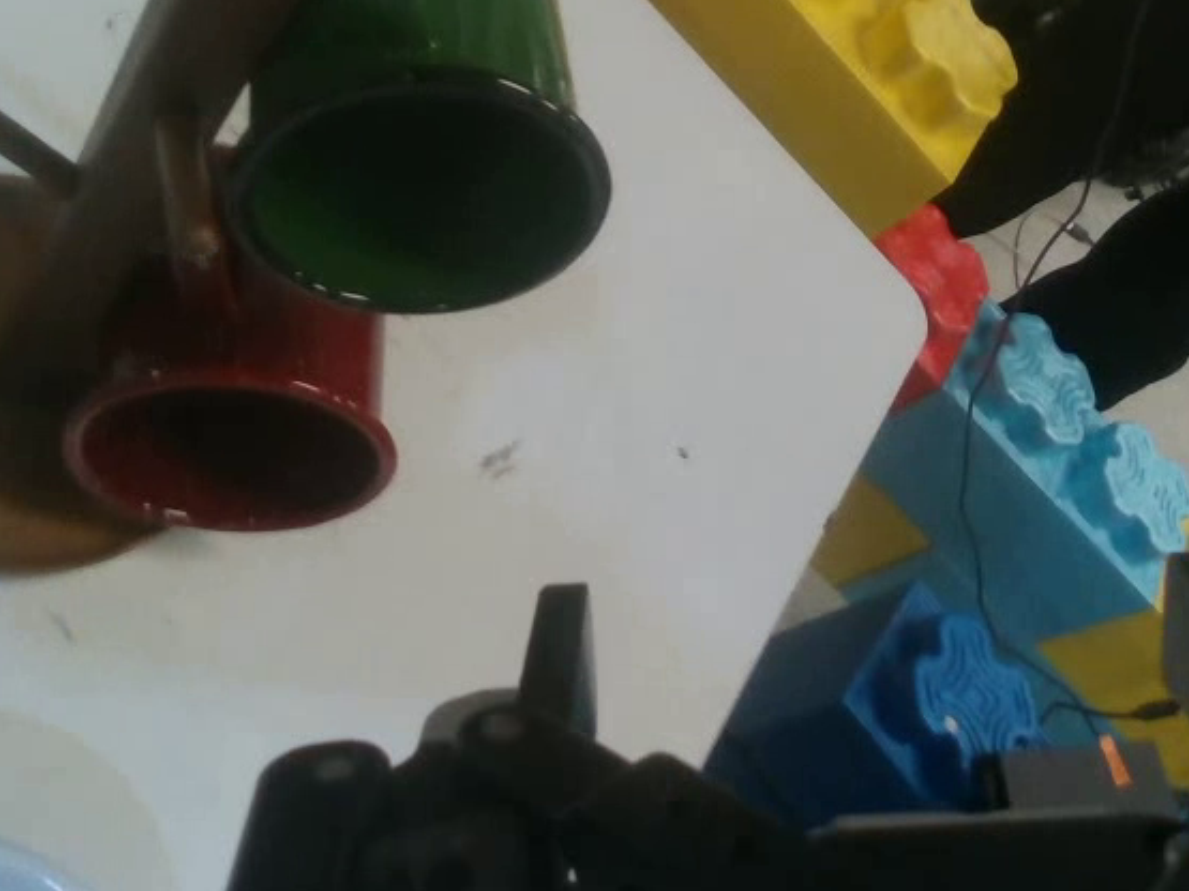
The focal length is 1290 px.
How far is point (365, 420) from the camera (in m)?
0.395
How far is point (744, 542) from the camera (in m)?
0.634
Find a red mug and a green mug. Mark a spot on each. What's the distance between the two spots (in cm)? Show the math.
Red mug: at (230, 420), depth: about 46.1 cm
Green mug: at (425, 174), depth: about 34.3 cm
Offset across the image: about 11.1 cm
Depth offset = 46.1 - 34.3 = 11.8 cm
Total distance = sqrt(offset across the image^2 + depth offset^2) = sqrt(11.1^2 + 11.8^2) = 16.2 cm
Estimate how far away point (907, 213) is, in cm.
108.2
